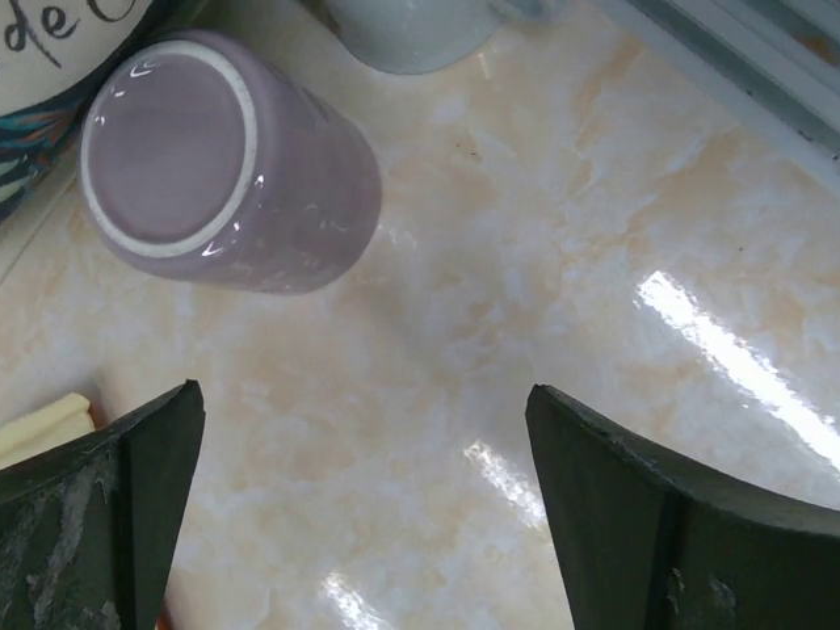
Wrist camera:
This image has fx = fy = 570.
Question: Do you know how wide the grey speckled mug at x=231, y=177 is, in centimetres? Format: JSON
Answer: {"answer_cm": 7.6}

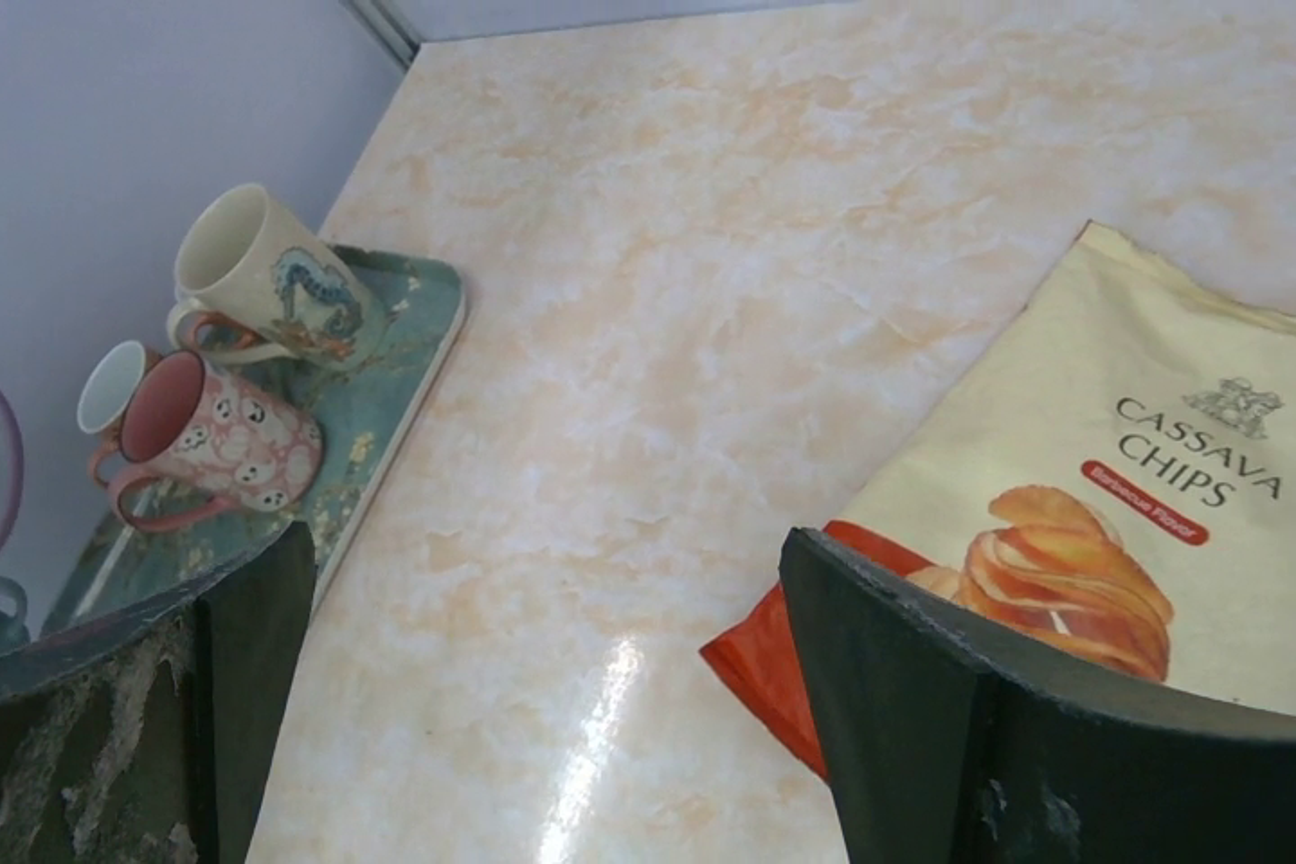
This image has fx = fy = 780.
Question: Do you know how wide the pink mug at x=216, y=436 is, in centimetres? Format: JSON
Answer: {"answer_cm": 12.9}

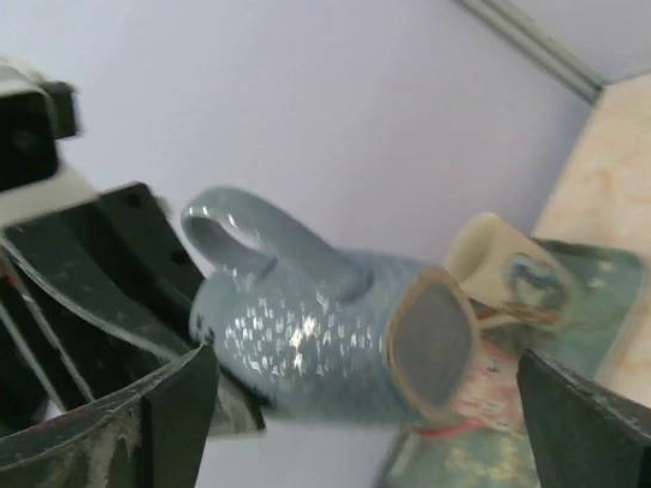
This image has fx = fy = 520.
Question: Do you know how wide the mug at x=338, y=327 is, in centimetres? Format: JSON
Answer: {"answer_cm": 5.7}

